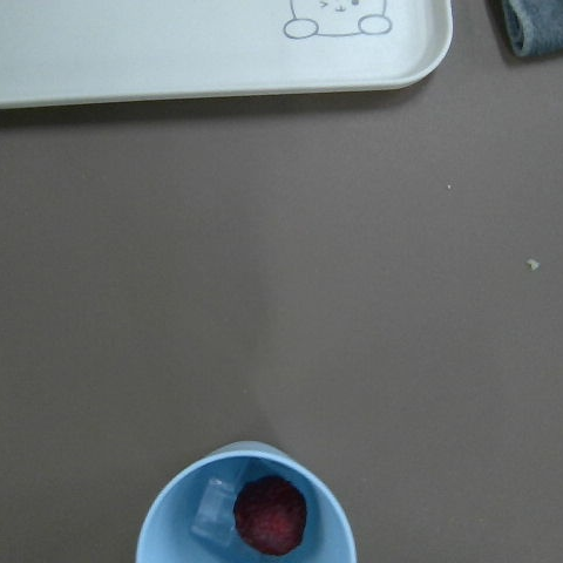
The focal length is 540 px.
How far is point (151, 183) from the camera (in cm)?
29.2
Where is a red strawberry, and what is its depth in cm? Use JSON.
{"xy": [269, 514], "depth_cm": 24.1}
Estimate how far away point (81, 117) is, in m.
0.298
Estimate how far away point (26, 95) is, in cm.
29.4
